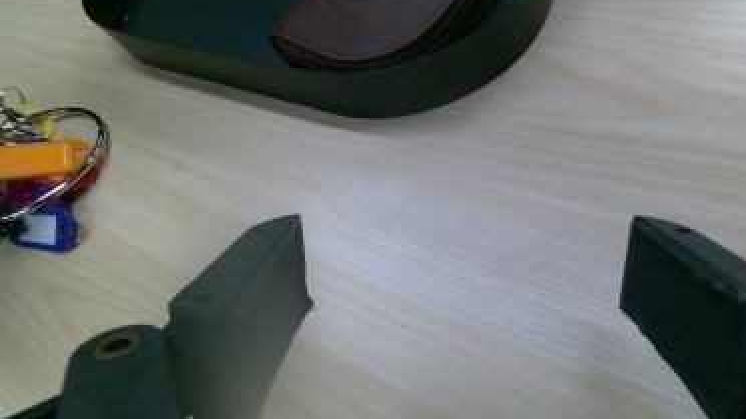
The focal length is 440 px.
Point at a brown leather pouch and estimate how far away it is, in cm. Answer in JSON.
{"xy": [384, 5], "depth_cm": 18.7}
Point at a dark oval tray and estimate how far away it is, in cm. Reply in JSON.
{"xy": [331, 77], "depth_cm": 17.8}
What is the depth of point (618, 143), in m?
0.17
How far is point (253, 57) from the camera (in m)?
0.24
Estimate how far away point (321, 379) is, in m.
0.15
